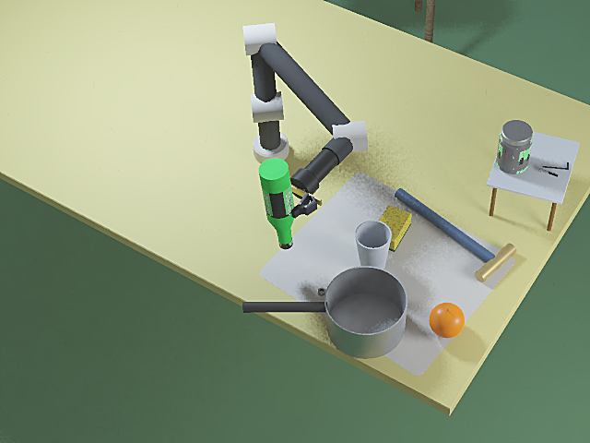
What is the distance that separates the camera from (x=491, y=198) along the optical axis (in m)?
2.486

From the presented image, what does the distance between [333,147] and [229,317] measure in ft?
3.581

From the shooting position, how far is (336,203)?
2.575 meters

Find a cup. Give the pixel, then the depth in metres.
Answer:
[372, 243], 2.453 metres

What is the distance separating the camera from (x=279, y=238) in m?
2.376

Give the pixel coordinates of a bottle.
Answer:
[277,198]

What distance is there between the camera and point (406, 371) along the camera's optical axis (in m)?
2.293

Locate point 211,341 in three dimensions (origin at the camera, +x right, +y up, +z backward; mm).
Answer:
(-245, -353, -3295)

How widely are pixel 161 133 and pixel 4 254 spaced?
1040 millimetres

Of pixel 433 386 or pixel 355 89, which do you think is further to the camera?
pixel 355 89

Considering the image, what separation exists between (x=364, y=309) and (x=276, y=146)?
0.480m

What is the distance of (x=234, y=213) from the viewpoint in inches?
101.21

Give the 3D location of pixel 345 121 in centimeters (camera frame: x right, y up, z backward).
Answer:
(10.8, 21.6, -242.4)

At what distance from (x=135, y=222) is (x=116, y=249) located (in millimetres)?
979

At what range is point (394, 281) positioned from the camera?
233.6 cm

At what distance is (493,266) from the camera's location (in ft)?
7.927

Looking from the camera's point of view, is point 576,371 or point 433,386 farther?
point 576,371

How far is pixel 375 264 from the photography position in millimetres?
2413

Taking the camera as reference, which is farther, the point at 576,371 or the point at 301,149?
the point at 576,371
